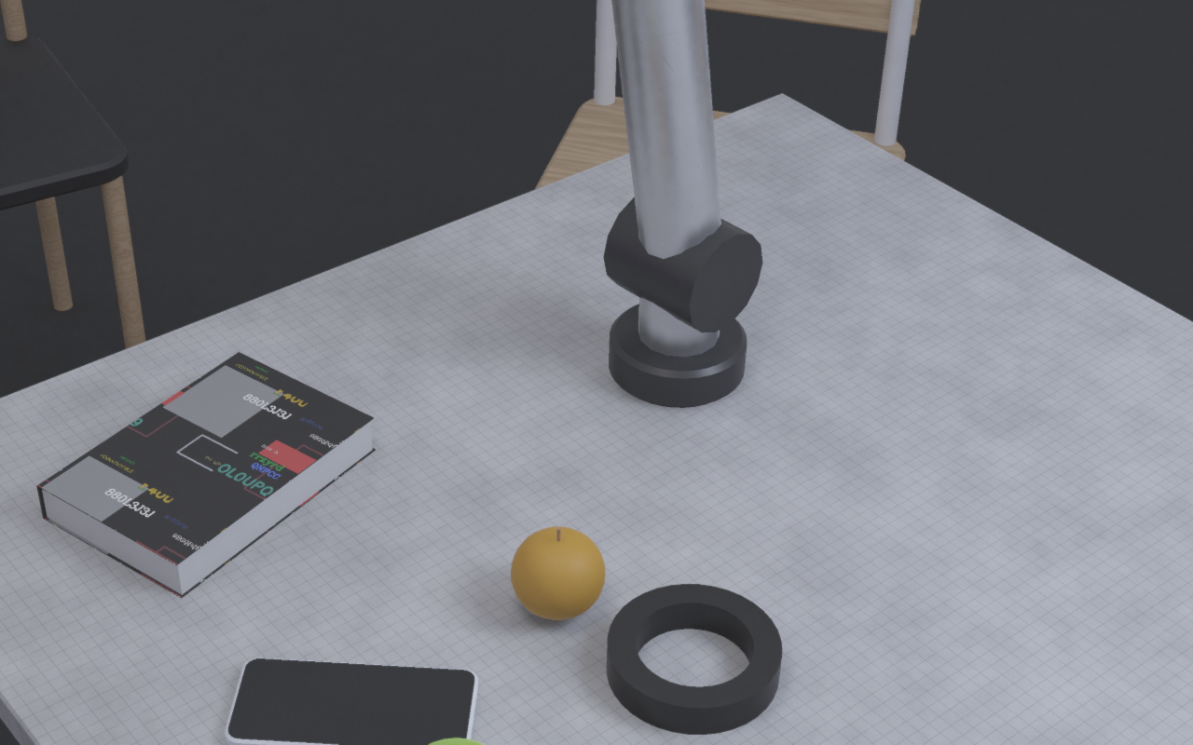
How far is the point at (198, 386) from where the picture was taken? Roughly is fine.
142 cm
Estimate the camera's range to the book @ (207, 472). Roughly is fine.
133 cm
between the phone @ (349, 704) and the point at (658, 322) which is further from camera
the point at (658, 322)
